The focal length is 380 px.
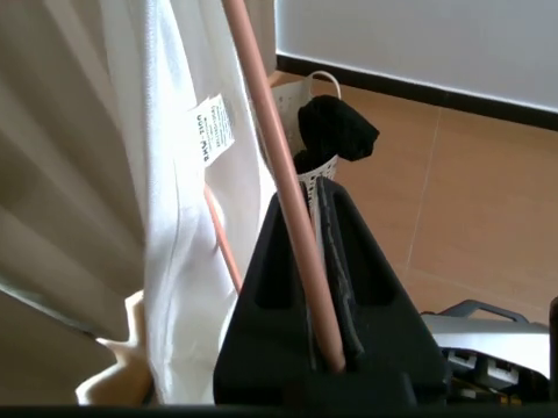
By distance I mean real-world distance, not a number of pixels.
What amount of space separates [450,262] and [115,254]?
3.583ft

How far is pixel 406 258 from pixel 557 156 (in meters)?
0.80

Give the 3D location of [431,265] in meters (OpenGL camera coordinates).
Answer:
(0.534, -0.197, -1.312)

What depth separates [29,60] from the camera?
0.68 m

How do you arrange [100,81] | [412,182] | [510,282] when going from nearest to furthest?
[100,81] < [510,282] < [412,182]

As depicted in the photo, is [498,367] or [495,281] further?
[495,281]

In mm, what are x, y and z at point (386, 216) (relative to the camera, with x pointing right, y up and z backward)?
(407, -28, -1426)

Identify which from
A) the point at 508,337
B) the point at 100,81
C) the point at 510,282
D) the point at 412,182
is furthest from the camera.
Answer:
the point at 412,182

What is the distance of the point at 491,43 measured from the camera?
1.42m

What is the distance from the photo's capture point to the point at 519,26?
133.8 cm

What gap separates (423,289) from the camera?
1.27 meters

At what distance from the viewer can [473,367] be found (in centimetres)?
98.0

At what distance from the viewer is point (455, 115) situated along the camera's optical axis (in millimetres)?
1674

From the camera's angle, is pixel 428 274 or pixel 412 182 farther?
pixel 412 182

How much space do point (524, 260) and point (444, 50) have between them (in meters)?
0.87

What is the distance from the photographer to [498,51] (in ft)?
4.71

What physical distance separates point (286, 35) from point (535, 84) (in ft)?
3.47

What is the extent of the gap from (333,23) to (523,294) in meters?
1.27

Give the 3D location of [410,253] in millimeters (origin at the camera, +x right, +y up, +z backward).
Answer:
(470, -159, -1341)

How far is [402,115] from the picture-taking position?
1.70 meters

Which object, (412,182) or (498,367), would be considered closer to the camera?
(498,367)

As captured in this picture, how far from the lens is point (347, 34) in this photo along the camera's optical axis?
5.293ft

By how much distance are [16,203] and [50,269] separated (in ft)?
0.61
